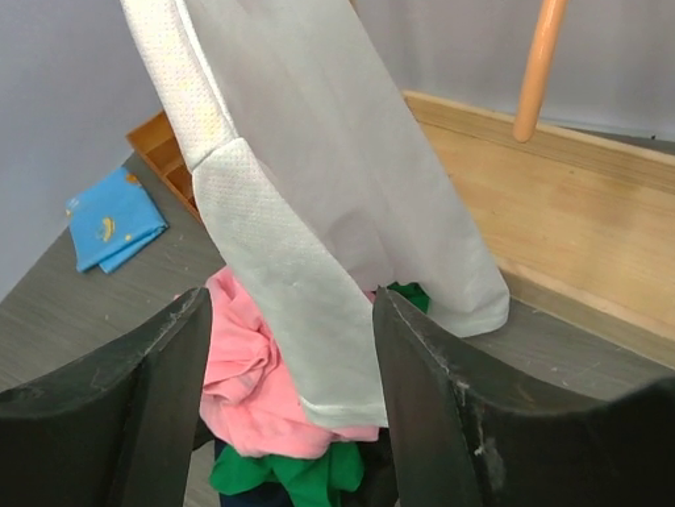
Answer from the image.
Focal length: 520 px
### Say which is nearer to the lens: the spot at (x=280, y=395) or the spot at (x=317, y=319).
The spot at (x=317, y=319), it seems.

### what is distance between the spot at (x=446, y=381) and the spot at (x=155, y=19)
Close to 11.9 centimetres.

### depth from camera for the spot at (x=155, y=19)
I'd estimate 13.5 centimetres.

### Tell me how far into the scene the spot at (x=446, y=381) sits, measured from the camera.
About 8.2 centimetres.

